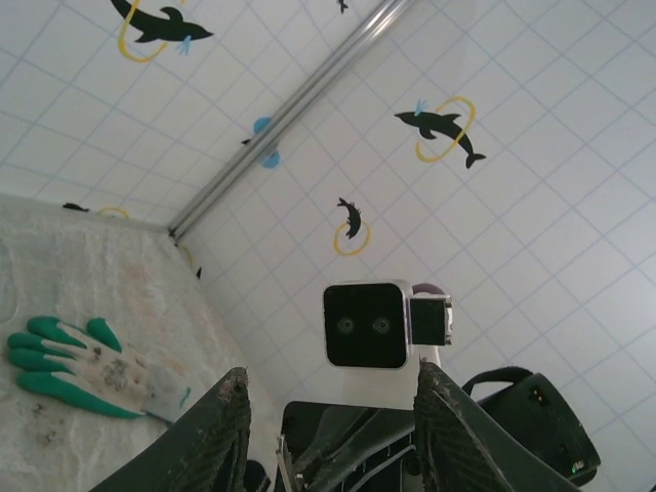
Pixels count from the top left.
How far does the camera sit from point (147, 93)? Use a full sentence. Relative to the camera, point (147, 93) sits at a depth of 0.630 m.
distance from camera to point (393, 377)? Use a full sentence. The camera depth at point (393, 377) is 0.194 m.
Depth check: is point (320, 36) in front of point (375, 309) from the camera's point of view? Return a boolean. false
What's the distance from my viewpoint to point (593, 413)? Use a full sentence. Along the camera's viewing axis, point (593, 413) is 0.633 m out.
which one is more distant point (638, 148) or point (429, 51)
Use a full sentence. Given point (638, 148) and point (429, 51), the farther one from the lens is point (429, 51).
